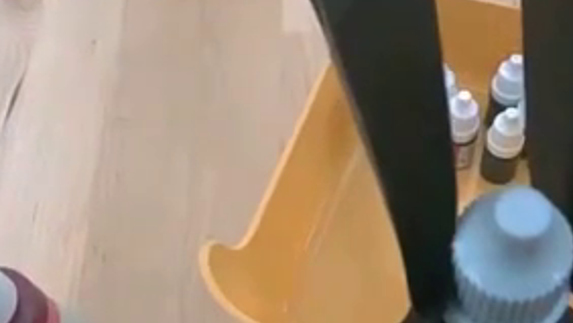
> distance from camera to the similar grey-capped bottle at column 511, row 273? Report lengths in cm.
approximately 7.7 centimeters
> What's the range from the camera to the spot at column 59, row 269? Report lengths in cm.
approximately 33.7 centimeters
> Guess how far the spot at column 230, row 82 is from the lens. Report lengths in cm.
approximately 38.9 centimeters
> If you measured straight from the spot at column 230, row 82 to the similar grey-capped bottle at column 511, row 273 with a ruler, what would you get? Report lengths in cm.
approximately 32.2 centimeters
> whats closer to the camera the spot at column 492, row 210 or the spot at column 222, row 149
the spot at column 492, row 210
